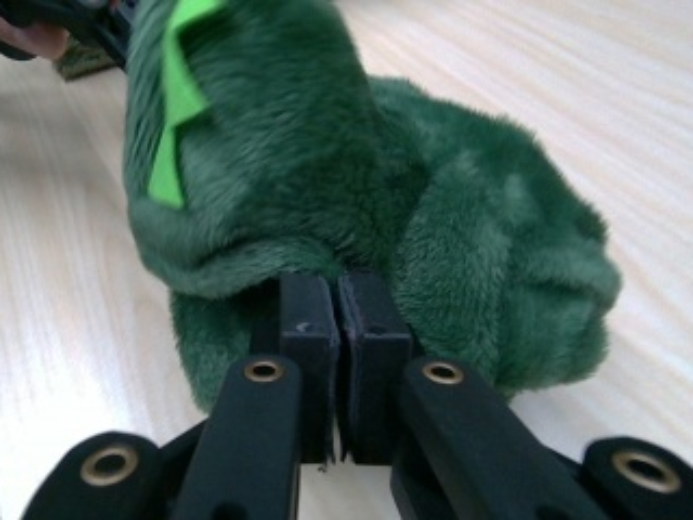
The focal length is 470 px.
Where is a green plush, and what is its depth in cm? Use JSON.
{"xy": [345, 174], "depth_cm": 9.2}
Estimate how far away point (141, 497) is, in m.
0.05
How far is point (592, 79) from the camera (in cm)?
27.7
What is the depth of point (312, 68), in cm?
8.6
